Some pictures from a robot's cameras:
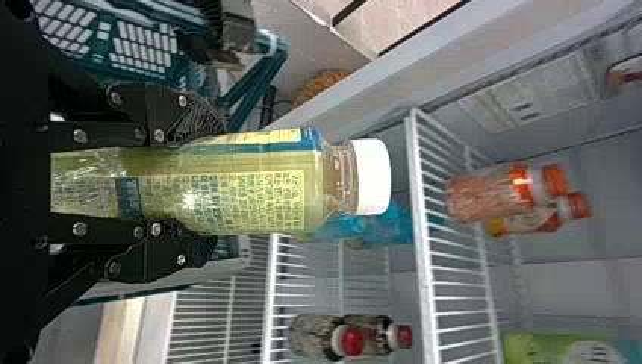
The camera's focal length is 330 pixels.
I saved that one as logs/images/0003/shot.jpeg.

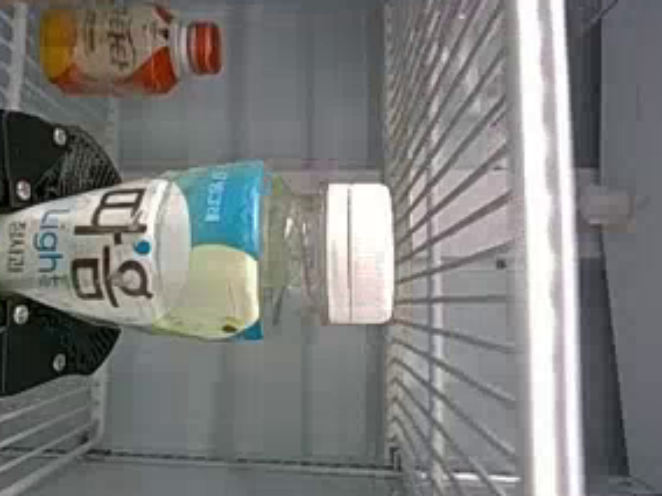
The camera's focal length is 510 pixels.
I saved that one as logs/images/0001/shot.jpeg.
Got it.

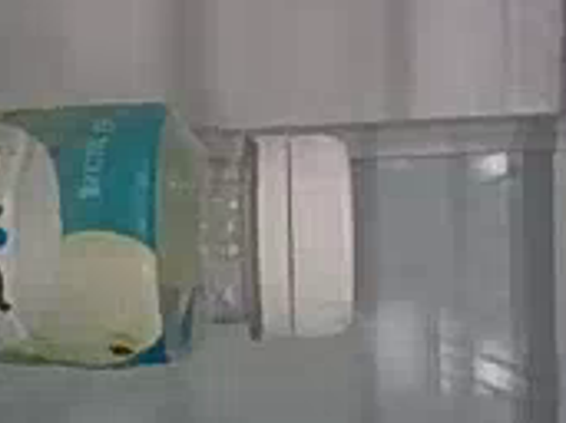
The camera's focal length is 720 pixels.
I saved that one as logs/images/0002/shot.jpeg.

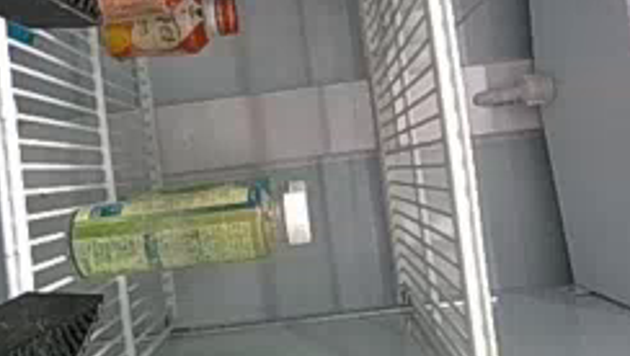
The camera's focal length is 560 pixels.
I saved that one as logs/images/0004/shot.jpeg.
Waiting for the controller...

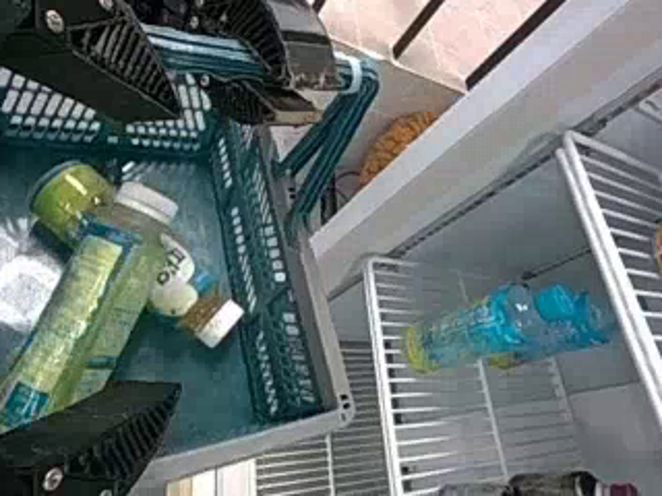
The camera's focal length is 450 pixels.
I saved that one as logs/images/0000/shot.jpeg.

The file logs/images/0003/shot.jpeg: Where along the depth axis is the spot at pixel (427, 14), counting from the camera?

194.5 centimeters

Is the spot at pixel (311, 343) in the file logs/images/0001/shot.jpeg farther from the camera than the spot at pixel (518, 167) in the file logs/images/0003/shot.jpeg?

Yes

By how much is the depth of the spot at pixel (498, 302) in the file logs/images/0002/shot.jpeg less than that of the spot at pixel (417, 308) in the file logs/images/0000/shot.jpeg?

30.3 centimeters

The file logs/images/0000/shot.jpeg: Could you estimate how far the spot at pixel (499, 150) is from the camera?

40.4 centimeters

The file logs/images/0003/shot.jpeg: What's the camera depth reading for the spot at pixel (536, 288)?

56.4 centimeters

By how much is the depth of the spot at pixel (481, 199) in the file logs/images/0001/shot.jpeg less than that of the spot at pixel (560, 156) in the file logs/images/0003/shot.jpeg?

11.0 centimeters

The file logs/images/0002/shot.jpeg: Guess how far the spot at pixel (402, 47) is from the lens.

28.4 centimeters

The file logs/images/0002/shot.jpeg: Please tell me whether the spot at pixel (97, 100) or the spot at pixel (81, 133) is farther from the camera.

The spot at pixel (97, 100)

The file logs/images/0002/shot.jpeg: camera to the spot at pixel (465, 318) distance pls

30.0 centimeters

